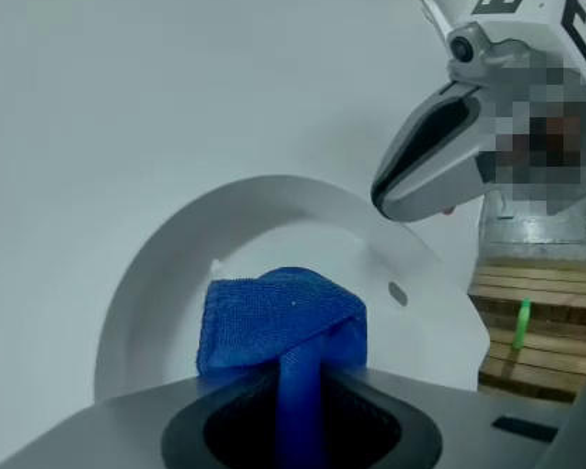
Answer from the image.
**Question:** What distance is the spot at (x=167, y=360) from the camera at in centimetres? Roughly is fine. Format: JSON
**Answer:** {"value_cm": 11}

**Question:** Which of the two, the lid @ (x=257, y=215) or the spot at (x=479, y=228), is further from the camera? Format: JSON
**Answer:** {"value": "spot at (x=479, y=228)"}

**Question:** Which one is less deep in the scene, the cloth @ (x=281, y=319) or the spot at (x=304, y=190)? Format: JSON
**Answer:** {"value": "cloth @ (x=281, y=319)"}

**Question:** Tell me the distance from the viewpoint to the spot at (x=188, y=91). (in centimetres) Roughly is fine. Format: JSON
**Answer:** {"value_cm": 19}

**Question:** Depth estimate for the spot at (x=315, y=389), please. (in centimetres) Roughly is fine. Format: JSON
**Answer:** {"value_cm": 9}

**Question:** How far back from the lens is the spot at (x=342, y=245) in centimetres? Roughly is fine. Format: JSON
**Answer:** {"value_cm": 22}

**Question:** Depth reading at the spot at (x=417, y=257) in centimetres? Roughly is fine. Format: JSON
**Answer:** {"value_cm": 23}

